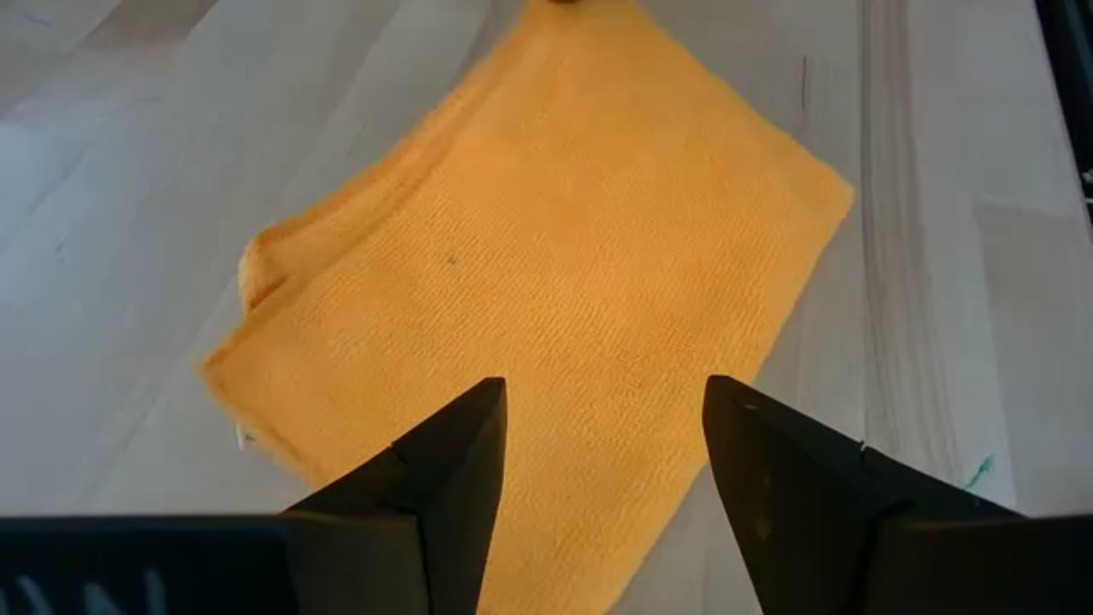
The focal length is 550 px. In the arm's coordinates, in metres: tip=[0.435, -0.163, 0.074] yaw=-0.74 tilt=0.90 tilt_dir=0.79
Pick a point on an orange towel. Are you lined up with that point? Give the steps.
Orange towel: at (571, 248)
Going straight down, the gripper lands at: (572, 497)
Error right in the picture: about 0.001 m
Error up in the picture: about 0.091 m
Picture right, in the arm's axes = (cos(yaw), sin(yaw)) = (cos(-0.74), sin(-0.74)) = (0.738, -0.674)
Picture up, in the arm's axes = (-sin(yaw), cos(yaw)) = (0.674, 0.738)
Move = error right * picture right + error up * picture up = 0.001 * (0.738, -0.674) + 0.091 * (0.674, 0.738) = (0.062, 0.066) m
Goal = tip + move = (0.435, -0.163) + (0.062, 0.066) = (0.497, -0.097) m
Length of the move = sqrt(0.062^2 + 0.066^2) = 0.091 m
Lined up (within 0.02 m)? 0.091 >= 0.02, so no
